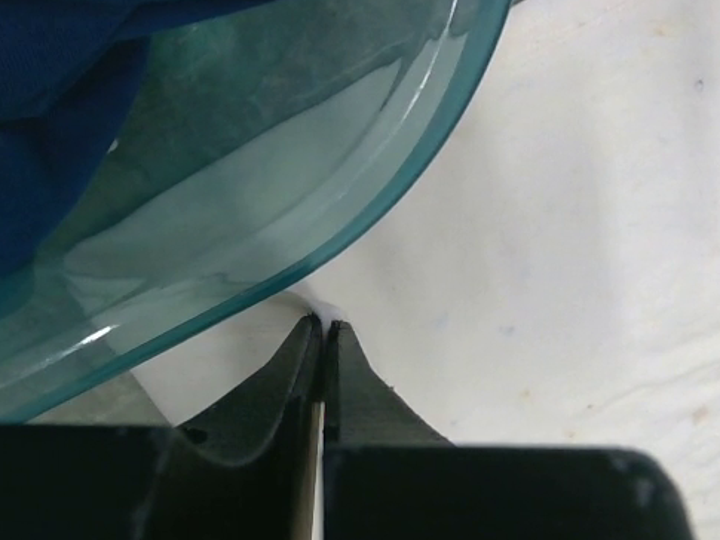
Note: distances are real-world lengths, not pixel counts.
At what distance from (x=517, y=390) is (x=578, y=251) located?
0.073 metres

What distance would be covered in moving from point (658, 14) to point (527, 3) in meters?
0.057

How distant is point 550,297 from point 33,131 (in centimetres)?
21.0

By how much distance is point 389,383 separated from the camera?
0.816 ft

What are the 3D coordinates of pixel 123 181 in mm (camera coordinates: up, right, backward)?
(27, -72, -176)

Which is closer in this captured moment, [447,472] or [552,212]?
[447,472]

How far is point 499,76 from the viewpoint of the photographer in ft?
0.664

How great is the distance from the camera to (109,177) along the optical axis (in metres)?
0.173

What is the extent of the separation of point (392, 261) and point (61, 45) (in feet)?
0.468

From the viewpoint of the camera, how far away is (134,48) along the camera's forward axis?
0.129 meters

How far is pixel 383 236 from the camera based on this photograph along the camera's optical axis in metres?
0.216

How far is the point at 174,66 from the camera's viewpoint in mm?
166

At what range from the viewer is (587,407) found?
0.988ft

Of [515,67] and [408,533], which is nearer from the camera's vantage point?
[408,533]

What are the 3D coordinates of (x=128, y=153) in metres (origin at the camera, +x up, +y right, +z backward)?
(0.035, -0.069, -0.172)

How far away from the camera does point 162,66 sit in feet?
0.541

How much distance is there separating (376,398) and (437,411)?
0.181 metres

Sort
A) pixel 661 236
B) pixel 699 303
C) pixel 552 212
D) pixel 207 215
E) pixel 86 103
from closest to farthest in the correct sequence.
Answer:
pixel 86 103
pixel 207 215
pixel 552 212
pixel 661 236
pixel 699 303

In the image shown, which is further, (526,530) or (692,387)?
(692,387)

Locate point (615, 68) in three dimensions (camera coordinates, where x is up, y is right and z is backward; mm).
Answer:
(75, 96, -217)

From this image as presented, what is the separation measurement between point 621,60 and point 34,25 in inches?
7.78

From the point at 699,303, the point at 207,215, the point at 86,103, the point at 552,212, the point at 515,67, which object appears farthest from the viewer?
the point at 699,303

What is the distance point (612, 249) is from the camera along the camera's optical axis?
25.8cm
